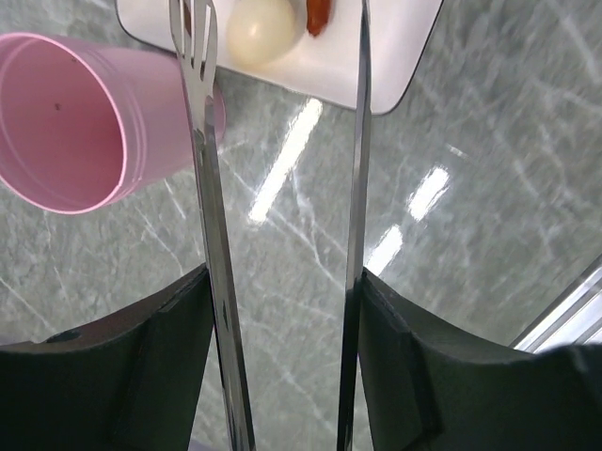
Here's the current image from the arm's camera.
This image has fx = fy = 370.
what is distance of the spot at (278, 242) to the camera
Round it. About 39cm.
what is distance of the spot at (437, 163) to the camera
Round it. About 33cm.
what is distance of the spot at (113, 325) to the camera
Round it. About 8cm.
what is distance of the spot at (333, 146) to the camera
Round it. About 34cm.
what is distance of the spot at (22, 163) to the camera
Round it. About 24cm.
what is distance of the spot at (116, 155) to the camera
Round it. About 32cm.
